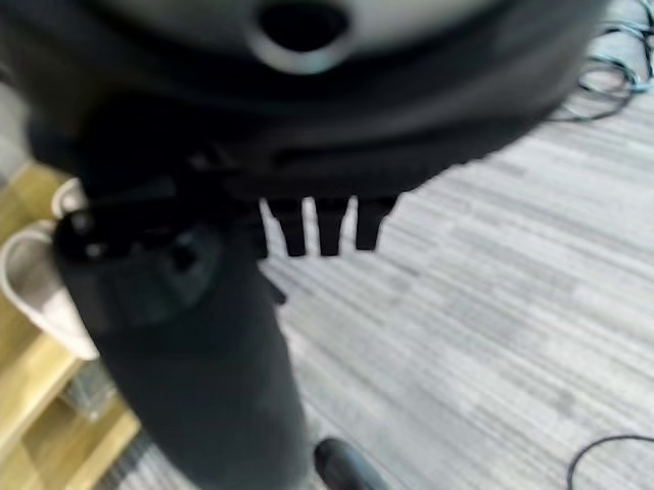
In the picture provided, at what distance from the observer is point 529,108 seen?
0.058 metres

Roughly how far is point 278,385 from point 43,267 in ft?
1.362

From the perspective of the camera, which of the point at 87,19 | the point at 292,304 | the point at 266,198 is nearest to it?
the point at 87,19

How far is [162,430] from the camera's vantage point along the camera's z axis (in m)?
0.076

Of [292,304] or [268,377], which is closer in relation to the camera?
[268,377]

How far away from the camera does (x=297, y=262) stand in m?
0.632

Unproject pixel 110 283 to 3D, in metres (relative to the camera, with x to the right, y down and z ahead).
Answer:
(-0.039, 0.005, 0.055)

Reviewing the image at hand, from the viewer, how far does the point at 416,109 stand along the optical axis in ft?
0.179

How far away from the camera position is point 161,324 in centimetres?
6.1

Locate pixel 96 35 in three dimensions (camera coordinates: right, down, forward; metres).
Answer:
(-0.034, -0.033, 0.045)

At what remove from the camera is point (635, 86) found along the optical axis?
59.9 cm

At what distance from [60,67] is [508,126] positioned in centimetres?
7.9

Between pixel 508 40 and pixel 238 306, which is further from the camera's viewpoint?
pixel 238 306

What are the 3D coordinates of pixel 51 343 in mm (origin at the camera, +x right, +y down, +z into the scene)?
(-325, 105, 358)

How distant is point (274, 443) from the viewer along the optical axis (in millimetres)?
91

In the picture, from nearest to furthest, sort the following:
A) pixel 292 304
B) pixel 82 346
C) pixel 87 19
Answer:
pixel 87 19, pixel 82 346, pixel 292 304

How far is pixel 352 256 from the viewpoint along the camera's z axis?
60.5cm

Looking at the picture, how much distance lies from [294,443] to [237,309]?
0.190ft

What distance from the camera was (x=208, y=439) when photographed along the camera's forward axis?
0.080m

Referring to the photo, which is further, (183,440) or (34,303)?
(34,303)

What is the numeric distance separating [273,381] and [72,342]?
1.178ft

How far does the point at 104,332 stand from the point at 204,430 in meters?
0.036
